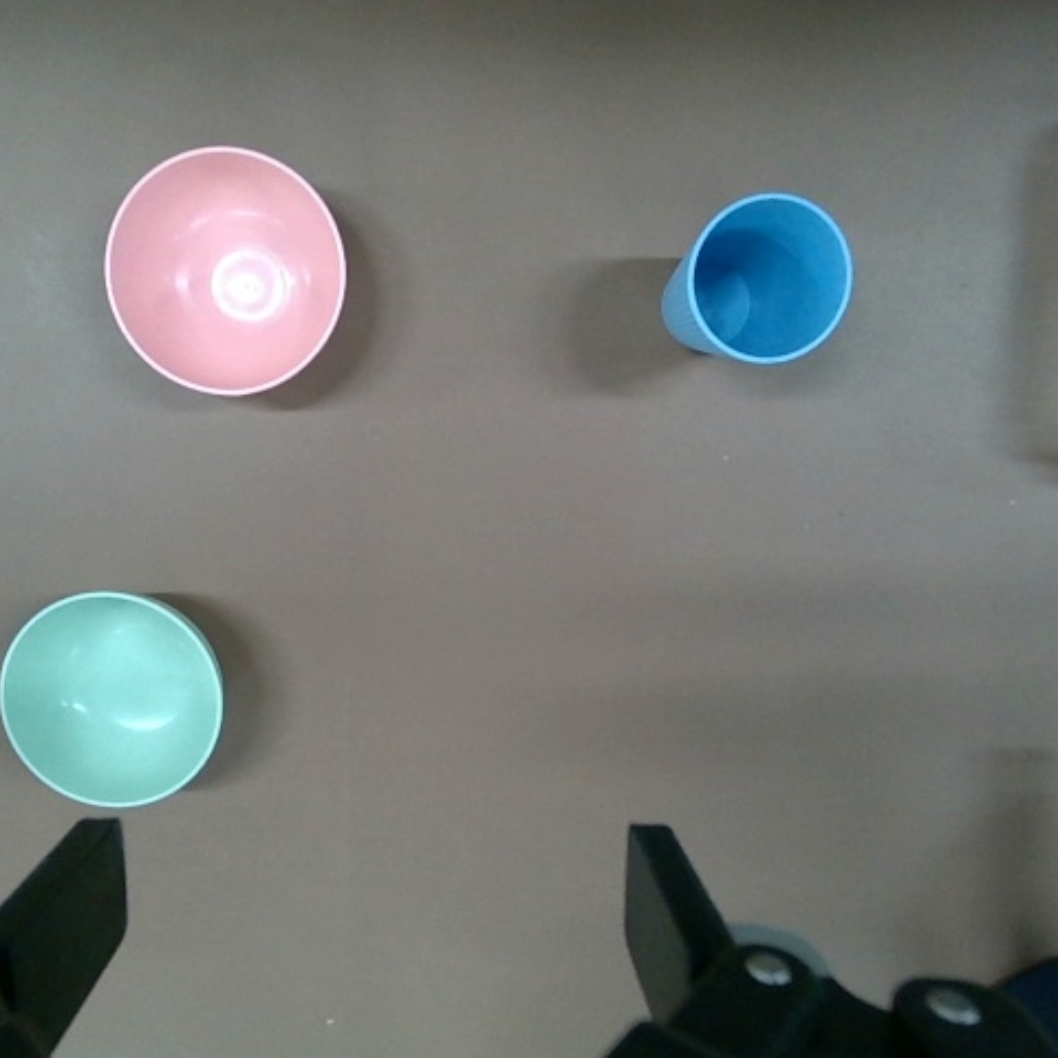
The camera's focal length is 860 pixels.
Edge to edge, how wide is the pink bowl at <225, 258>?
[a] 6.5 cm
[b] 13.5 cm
[b]
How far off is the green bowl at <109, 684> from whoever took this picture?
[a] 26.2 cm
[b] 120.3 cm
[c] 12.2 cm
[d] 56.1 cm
[d]
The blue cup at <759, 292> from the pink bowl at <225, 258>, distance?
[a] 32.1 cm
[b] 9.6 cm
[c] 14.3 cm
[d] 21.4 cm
[a]
